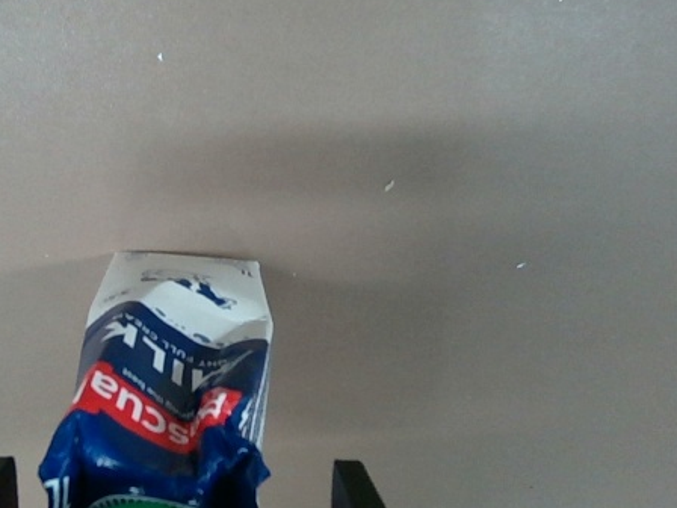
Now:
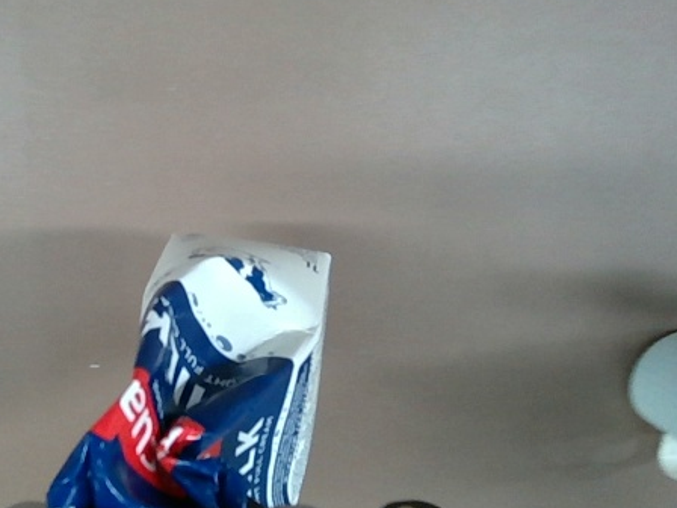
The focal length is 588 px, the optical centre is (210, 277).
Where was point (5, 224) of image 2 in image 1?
[425, 76]
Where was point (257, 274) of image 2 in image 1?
moved
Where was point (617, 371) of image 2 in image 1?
out of view
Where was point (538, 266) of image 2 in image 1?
out of view
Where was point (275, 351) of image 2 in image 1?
moved
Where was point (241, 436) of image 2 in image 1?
moved
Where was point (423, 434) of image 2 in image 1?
out of view
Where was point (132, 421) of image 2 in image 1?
moved
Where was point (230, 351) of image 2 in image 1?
moved
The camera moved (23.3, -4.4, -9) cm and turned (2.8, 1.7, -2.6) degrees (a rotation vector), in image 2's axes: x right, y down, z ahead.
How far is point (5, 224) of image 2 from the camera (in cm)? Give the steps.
In image 1: (425, 76)
Lens distortion: small
Corrected for the turn = (425, 76) rotated by (-2.8, -1.7, 2.6) degrees = (410, 119)
Disparity in x = 410 − 5 = 405 px
Pixels from centre = 410 − 210 = 200 px
Depth = (focal length × move right − pixels from centre × move ahead) ÷ disparity = (588 × 23.3 − 200 × (-9)) ÷ 405 = (13700.4 − (-1800)) ÷ 405 = 15500.4 ÷ 405 = 38.3 cm
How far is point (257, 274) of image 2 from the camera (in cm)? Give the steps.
In image 1: it moved, so can't triangulate
Depth ≈ 17.9 cm
